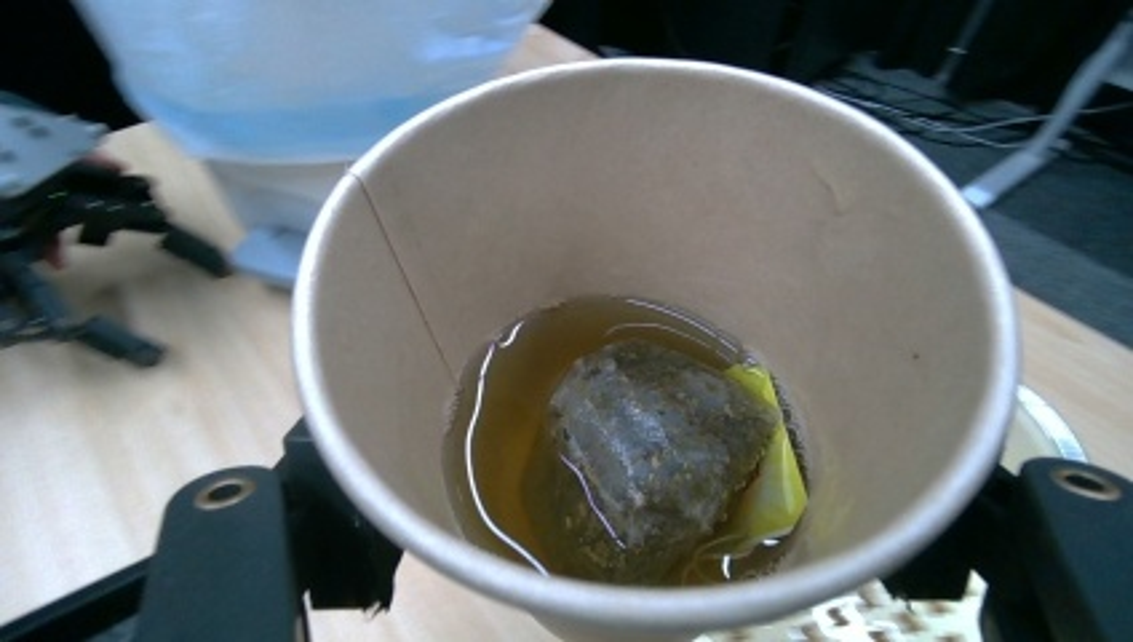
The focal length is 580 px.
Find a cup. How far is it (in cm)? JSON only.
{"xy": [677, 183], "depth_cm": 11.4}
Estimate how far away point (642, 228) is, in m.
0.129
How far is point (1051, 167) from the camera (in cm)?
166.9
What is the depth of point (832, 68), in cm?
187.7
